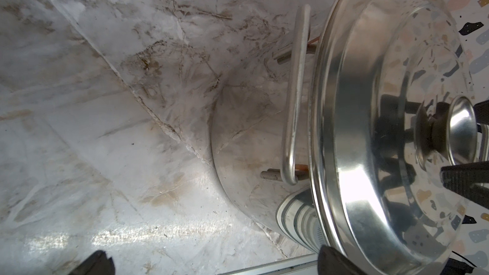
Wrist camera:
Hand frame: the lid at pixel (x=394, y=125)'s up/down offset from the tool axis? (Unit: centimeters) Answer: The up/down offset of the lid at pixel (x=394, y=125) from the tool axis, in the end effector's frame, is 3.2 cm up.
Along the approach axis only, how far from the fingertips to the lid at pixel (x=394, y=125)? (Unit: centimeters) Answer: The gripper's remaining advance to be level with the lid at pixel (x=394, y=125) is 6.8 cm.
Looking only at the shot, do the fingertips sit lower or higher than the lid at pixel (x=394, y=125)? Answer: In the shot, the fingertips appear lower than the lid at pixel (x=394, y=125).
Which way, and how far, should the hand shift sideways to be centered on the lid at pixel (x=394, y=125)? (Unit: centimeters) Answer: Compared with the fingertips, the lid at pixel (x=394, y=125) sits off to the side by 11.9 cm right.
